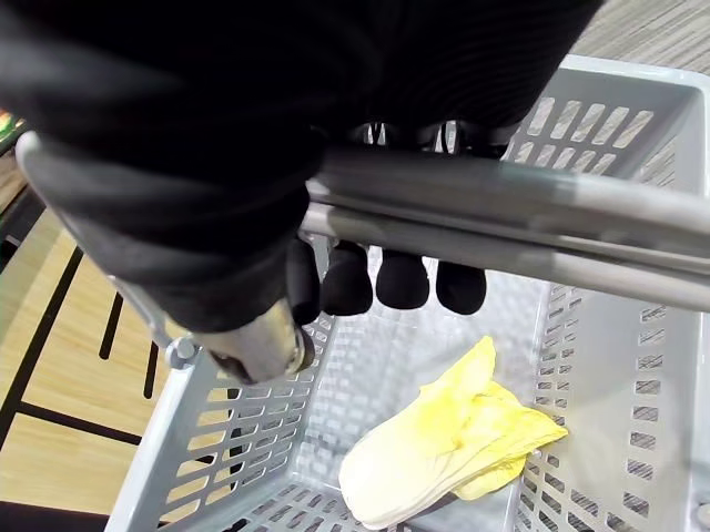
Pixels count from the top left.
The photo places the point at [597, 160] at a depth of 25.6 cm.
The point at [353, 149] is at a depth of 8.9 cm.
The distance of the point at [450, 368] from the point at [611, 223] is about 24.9 cm.
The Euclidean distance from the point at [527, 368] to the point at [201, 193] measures 34.7 cm.
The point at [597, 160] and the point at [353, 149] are 25.9 cm apart.
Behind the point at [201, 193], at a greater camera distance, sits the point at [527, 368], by 27.3 cm.
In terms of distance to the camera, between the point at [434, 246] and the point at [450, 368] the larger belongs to the point at [450, 368].
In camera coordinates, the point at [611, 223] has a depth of 7.7 cm.
